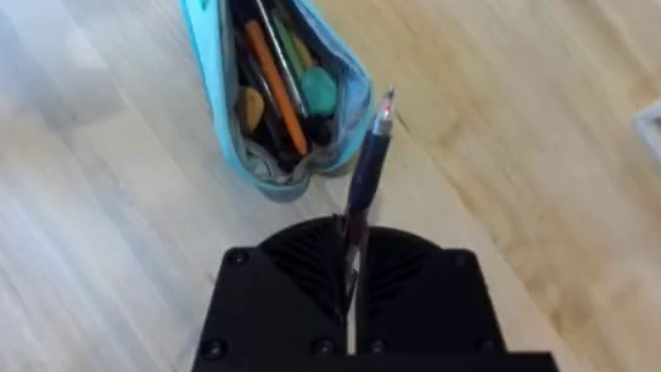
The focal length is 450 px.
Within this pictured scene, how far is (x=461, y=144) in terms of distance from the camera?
1.308 feet

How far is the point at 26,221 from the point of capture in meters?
0.372

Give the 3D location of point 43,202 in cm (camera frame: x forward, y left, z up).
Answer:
(37.5, 23.6, -1.4)

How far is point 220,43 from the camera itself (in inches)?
12.17

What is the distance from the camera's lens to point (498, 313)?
38.0 centimetres

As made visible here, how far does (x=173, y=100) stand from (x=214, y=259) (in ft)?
0.468

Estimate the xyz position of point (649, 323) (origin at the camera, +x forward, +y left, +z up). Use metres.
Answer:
(0.384, -0.284, -0.123)

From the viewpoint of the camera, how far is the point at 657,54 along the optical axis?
0.419 metres

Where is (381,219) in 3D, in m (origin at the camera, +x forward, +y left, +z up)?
(0.386, -0.045, -0.029)

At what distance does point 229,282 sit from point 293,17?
10.95 inches

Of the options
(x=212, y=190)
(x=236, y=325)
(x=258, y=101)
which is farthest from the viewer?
(x=212, y=190)

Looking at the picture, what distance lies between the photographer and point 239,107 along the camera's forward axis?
1.188 ft

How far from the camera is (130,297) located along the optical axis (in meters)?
0.368

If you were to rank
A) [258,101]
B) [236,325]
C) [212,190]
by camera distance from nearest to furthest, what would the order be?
[236,325], [258,101], [212,190]

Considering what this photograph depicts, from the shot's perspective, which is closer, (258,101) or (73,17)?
(258,101)

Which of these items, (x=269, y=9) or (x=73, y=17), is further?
(x=73, y=17)

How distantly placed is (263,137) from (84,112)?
0.521 ft

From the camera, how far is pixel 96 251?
372 millimetres

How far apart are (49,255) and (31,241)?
1.9 cm

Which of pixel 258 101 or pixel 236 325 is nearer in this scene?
pixel 236 325

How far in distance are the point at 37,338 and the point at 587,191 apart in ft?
1.581

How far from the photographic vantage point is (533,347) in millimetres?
377

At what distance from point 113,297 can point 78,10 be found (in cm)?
25.1
